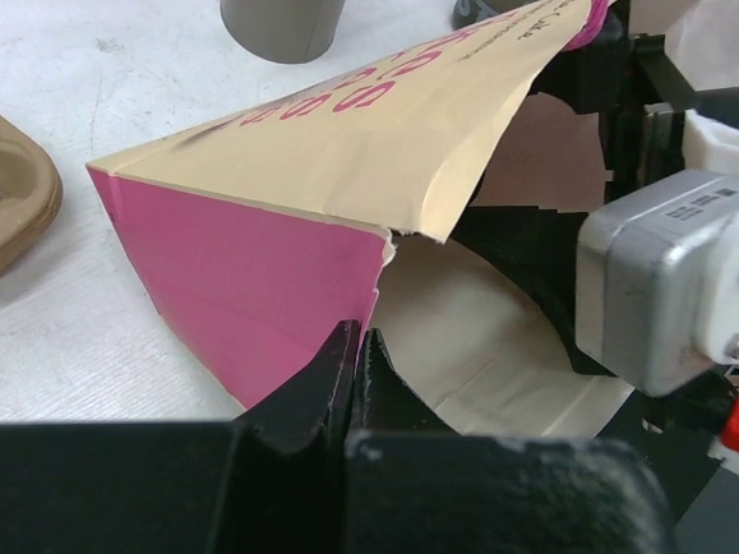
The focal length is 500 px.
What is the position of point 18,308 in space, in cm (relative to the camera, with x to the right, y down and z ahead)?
(-22.9, 2.0, 32.7)

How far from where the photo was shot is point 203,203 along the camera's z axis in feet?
0.550

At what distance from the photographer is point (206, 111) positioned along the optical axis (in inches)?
16.27

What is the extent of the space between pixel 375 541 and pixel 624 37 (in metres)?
0.152

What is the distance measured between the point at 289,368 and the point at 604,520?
0.154 m

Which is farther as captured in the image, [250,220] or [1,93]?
[1,93]

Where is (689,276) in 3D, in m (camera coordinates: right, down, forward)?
(0.065, 0.000, 0.100)

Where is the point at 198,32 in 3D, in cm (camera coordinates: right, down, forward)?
(-14.8, -21.2, 43.5)

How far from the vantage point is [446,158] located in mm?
107

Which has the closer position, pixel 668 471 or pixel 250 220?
pixel 250 220

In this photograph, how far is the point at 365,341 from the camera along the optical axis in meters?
0.127

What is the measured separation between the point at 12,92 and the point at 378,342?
391mm

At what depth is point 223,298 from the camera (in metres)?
0.189

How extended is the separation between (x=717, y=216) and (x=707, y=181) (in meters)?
0.020

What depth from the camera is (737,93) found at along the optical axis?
16.1 centimetres

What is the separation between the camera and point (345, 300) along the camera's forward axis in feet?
0.438

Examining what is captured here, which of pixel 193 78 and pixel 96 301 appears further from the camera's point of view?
pixel 193 78

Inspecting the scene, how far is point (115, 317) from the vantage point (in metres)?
0.344

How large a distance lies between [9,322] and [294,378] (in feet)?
1.021

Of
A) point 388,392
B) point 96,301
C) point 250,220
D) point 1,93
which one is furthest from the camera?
point 1,93

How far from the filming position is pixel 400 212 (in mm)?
108

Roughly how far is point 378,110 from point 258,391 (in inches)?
4.95

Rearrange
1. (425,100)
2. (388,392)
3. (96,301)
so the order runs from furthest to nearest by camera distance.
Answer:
1. (96,301)
2. (425,100)
3. (388,392)
